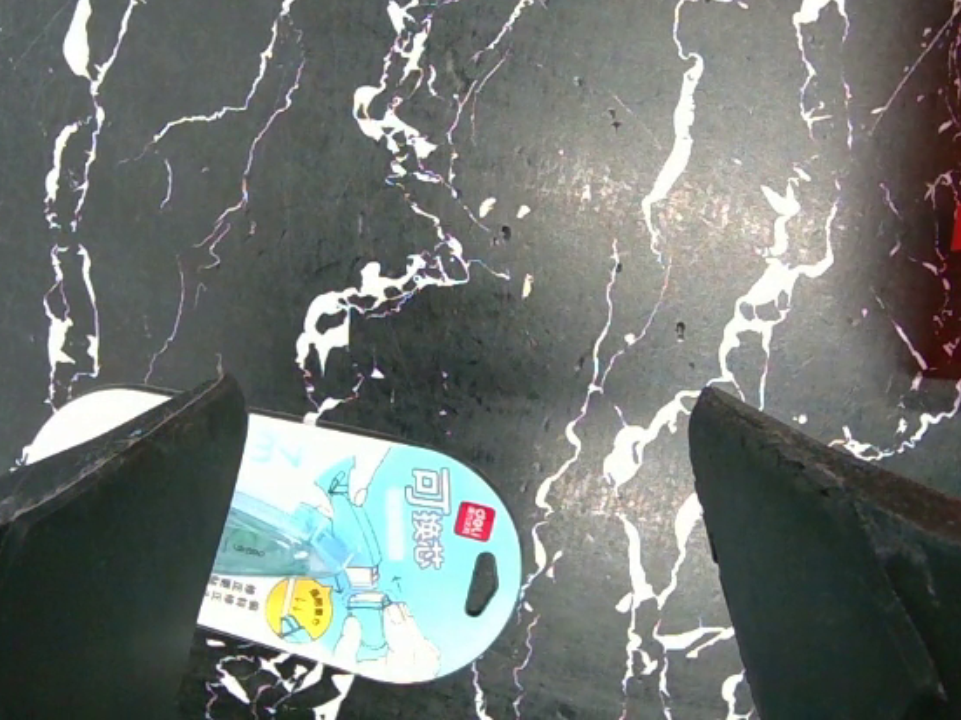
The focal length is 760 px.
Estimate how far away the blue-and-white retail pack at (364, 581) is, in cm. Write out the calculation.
Actual size ≈ 7.9 cm
Endpoints: (342, 668), (401, 442)
Size in pixels = sqrt((401 - 342)^2 + (668 - 442)^2) = 234 px
Depth = focal length * actual size / size in pixels = 760 * 7.9 / 234 = 25.7 cm
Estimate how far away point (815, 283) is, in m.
0.239
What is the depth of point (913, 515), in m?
0.082
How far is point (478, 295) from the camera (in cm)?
24.5
